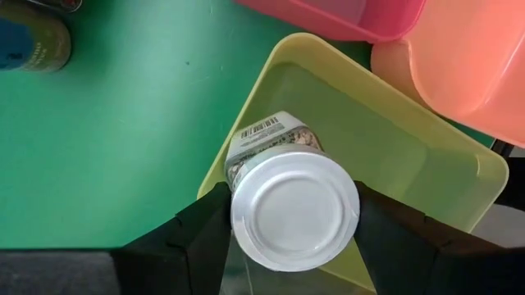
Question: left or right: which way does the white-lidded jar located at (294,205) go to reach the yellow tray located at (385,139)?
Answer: Right.

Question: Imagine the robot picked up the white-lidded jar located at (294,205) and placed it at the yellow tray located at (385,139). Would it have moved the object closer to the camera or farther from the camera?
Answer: Farther.

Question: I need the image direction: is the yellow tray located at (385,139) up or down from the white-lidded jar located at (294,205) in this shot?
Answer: Up.

